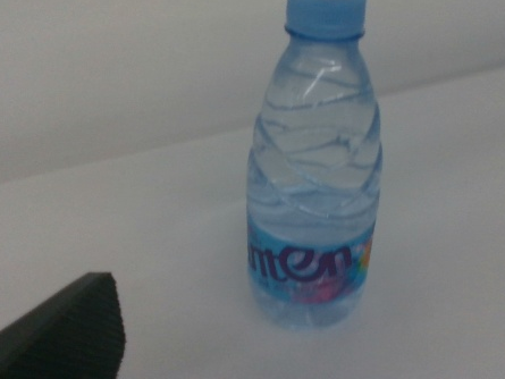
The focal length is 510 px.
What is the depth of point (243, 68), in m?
0.468
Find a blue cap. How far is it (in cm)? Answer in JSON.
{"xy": [326, 3], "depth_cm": 19.3}
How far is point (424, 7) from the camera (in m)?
0.543
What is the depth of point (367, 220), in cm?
24.2
